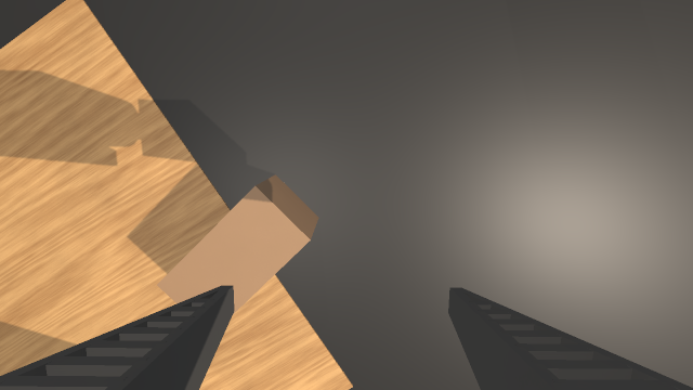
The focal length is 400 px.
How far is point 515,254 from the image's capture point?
30.8 centimetres

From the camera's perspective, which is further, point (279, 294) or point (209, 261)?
point (279, 294)

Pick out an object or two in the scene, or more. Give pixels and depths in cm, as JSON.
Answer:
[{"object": "block", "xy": [245, 245], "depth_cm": 24.0}]

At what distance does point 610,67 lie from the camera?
0.937ft

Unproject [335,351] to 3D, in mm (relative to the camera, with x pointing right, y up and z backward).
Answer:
(-9, -127, -322)

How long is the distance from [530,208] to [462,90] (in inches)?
4.07

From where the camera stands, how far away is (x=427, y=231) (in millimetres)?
306

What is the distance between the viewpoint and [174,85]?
0.953ft

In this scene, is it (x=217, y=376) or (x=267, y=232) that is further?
(x=217, y=376)

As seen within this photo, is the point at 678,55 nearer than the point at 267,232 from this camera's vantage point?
No

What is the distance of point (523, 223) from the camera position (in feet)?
0.997

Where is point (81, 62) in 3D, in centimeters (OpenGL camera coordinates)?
(-19.2, 9.6, -28.7)

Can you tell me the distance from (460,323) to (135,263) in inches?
10.65

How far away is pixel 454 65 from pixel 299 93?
114mm

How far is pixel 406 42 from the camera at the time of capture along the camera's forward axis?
284 mm

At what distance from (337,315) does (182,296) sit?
12.3 cm

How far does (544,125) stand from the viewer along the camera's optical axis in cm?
29.2

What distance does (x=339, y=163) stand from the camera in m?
0.298
